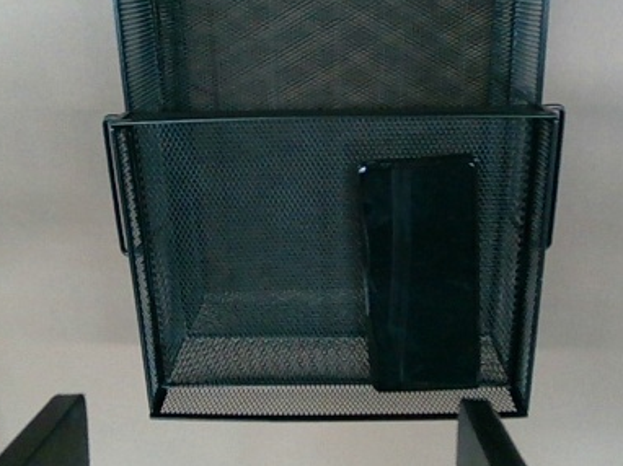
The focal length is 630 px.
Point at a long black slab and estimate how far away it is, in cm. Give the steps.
Location: (419, 274)
Edges: (366, 277), (478, 270)
Span in the image = sqrt((478 - 366)**2 + (277 - 270)**2) = 112 px
Real span ~ 6.9 cm
Depth = focal length * real span / span in the image = 630 * 6.9 / 112 = 38.8 cm
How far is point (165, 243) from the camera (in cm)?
43.6
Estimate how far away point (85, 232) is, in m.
0.535
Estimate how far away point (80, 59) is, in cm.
48.9
